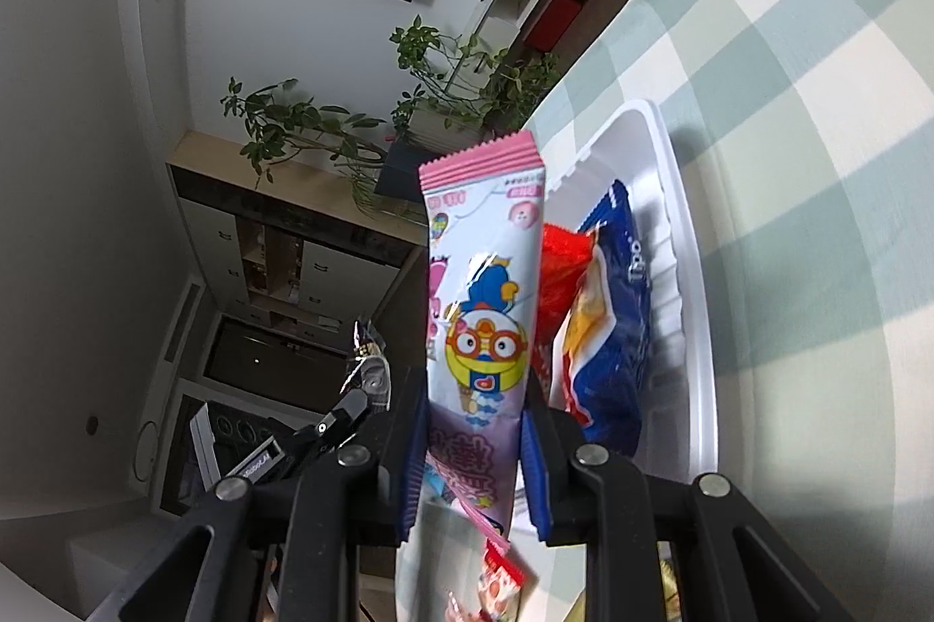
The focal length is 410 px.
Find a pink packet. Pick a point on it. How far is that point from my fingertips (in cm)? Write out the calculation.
Where the fingertips would meet: at (472, 390), depth ≈ 12.9 cm
Pink packet: at (485, 192), depth ≈ 10.3 cm
Ahead = object depth - fingertip depth = 10.3 - 12.9 = -2.6 cm
Right of the fingertips ≈ 0.3 cm
Down from the fingertips ≈ -5.8 cm
Distance = √(ahead² + right² + down²) = √((-2.6)² + 0.3² + (-5.8)²) = 6.4 cm
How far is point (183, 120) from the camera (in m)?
2.429
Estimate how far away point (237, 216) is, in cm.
298.6
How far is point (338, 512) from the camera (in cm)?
6.5
